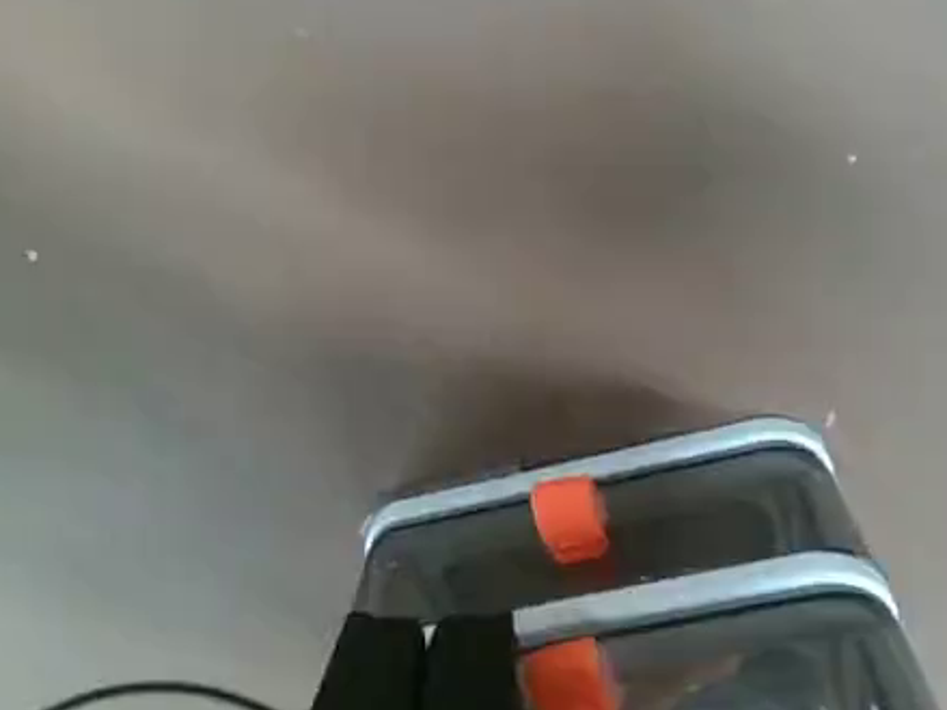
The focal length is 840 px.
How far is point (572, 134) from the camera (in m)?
0.177
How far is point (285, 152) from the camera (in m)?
0.183
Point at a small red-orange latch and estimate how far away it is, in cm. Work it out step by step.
Location: (566, 519)
Opposite edges: (561, 480), (579, 562)
Size in the image = √((579 - 561)² + (562 - 480)²) = 84 px
Actual size ≈ 2.0 cm
Distance = focal length × actual size / size in the image = 840 × 2.0 / 84 = 20.0 cm
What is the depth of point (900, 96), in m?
0.168
